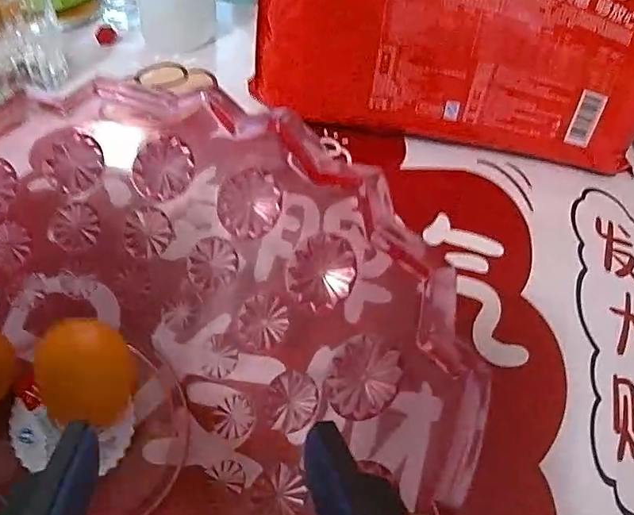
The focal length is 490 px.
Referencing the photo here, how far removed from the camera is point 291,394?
174mm

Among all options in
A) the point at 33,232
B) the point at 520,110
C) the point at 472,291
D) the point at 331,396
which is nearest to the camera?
the point at 331,396

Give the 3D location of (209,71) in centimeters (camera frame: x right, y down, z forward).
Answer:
(-7.2, -13.7, 32.8)

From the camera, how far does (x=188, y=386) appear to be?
0.187 m

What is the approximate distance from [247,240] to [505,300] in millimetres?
138

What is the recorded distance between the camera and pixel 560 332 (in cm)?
23.5

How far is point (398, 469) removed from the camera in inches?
5.09

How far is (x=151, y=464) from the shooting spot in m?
0.165

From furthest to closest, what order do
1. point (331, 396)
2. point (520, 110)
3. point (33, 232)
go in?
point (520, 110)
point (33, 232)
point (331, 396)

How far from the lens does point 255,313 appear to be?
0.631ft

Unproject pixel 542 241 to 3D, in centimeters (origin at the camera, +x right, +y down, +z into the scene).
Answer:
(13.8, -1.2, 27.1)

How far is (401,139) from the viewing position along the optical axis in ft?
0.999

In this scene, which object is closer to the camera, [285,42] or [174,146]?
[174,146]

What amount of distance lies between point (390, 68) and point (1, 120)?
0.675ft

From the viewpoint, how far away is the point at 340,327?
0.559 ft

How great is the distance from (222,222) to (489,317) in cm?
13.8

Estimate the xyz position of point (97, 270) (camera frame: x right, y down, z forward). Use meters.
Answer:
(-0.099, 0.005, 0.204)

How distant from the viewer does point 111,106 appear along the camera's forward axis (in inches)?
7.73

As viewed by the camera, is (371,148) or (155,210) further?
(371,148)

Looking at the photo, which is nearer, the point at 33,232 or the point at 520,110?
the point at 33,232

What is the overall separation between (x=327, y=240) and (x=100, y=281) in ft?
0.346

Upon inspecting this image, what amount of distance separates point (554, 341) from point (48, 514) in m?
0.238

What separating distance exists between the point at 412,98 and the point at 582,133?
130mm
